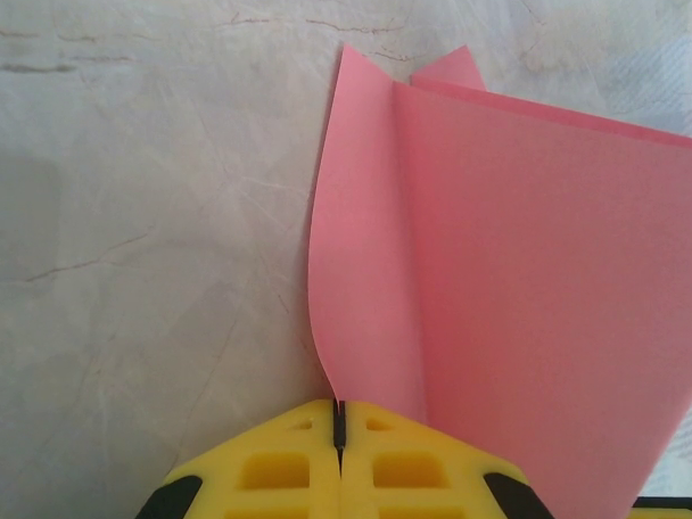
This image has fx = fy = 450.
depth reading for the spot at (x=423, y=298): 11.1 cm.
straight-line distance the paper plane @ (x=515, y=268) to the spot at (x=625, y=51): 16.6 cm.
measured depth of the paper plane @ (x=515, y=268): 10.3 cm.
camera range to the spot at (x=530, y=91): 14.7 cm.
